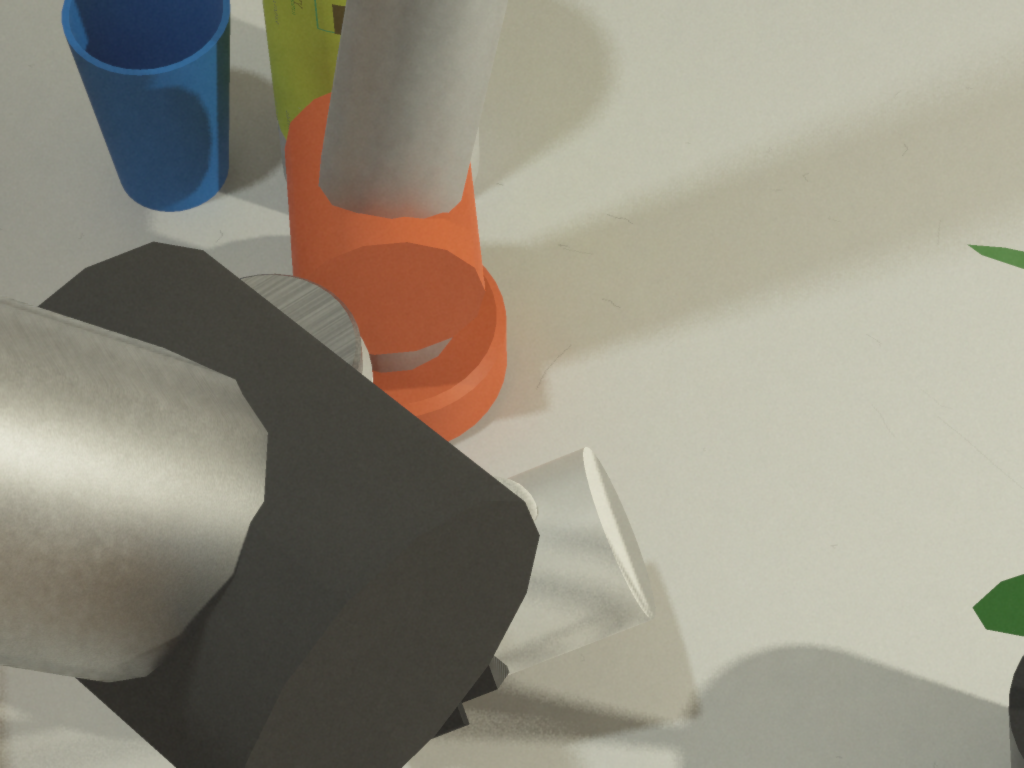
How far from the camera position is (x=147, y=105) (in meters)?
1.111

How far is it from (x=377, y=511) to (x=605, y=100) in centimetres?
59.9

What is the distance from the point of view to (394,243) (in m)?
1.002

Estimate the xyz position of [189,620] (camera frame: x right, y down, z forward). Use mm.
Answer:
(-77, 57, 641)

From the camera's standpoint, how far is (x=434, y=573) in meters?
0.663

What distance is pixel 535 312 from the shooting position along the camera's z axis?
1.152m

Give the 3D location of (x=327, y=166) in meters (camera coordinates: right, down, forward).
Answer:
(-0.070, -0.082, 1.012)

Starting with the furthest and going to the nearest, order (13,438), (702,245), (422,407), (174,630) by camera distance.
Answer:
(702,245) → (422,407) → (174,630) → (13,438)

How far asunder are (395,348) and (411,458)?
1.298 feet

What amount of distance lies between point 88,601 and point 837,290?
0.603 meters

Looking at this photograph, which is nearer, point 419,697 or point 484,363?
point 419,697

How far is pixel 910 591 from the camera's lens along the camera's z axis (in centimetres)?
107.4

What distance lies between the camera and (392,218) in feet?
3.308

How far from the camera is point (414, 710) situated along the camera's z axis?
708mm

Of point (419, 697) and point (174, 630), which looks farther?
point (419, 697)

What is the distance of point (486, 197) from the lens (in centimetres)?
118.7

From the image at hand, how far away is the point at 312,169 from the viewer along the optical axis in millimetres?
1035

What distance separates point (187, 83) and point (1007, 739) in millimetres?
423

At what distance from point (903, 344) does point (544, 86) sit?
0.210m

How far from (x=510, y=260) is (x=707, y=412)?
0.115 m

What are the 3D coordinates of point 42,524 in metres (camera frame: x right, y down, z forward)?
(-0.103, 0.031, 0.586)

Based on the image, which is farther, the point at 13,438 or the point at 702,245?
the point at 702,245

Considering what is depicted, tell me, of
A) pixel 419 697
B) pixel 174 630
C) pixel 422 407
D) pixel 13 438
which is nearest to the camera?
pixel 13 438
